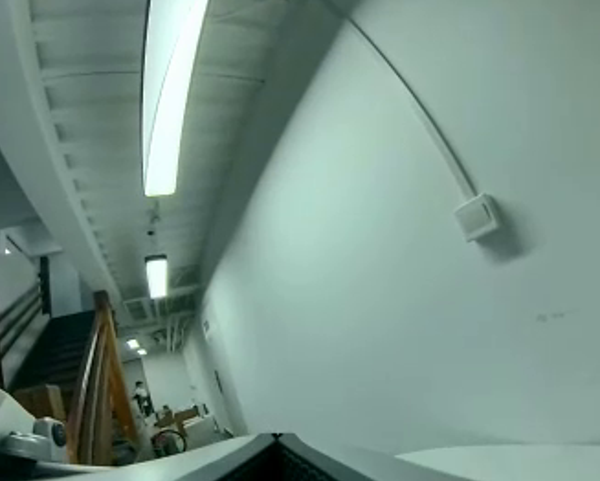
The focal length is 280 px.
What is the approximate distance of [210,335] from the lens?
341.7 centimetres

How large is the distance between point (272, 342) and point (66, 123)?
5.919 ft

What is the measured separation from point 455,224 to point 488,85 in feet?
1.153

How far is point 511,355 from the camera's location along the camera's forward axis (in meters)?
0.560

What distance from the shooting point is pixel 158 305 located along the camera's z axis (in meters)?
3.751

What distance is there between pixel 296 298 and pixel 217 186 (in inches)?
51.49

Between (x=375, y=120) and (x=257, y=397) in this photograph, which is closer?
(x=375, y=120)

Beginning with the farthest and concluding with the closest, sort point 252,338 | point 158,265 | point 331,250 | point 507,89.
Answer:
point 158,265 → point 252,338 → point 331,250 → point 507,89

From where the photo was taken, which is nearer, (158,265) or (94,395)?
(94,395)

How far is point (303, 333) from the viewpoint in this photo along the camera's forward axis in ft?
4.613

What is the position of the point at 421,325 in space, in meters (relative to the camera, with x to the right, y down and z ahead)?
(0.378, 0.251, 0.797)

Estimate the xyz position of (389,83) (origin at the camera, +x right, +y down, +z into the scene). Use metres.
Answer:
(0.276, -0.490, 0.826)

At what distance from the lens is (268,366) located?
1.869 meters

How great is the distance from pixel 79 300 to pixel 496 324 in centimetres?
528.5

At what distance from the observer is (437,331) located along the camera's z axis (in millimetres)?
748

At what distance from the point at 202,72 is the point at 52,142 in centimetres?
86.1

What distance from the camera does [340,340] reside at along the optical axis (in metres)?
1.144

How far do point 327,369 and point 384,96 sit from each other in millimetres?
1151

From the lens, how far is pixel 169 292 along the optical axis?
345.9 centimetres

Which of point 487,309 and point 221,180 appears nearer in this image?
point 487,309

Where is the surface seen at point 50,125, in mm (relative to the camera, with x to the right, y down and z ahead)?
(-1245, -660, 1118)

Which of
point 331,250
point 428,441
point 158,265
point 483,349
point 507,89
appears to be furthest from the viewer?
point 158,265

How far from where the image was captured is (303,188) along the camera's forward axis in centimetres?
128.8
